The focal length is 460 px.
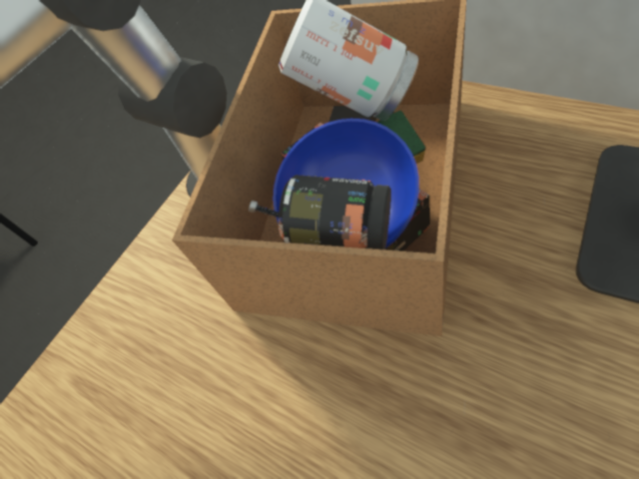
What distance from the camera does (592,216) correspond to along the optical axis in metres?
0.55

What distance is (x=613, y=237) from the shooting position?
533 millimetres

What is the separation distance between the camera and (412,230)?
570 millimetres

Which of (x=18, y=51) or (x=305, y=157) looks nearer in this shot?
(x=18, y=51)

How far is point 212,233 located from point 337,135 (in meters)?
0.18

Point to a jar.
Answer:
[348,60]

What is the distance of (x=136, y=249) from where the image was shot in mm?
689

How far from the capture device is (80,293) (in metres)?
1.67

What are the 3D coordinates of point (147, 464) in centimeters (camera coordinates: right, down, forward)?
(-19.1, 24.9, 51.5)

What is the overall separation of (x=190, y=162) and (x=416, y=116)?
13.60 inches

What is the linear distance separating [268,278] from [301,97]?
389 mm

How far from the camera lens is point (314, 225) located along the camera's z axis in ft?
1.41

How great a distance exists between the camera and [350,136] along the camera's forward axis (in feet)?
1.74

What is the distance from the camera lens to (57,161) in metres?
2.12

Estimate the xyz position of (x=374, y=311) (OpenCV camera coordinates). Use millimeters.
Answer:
(60, 78, 503)

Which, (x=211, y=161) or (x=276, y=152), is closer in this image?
(x=211, y=161)

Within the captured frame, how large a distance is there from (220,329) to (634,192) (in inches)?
20.98

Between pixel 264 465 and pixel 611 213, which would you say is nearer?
pixel 264 465
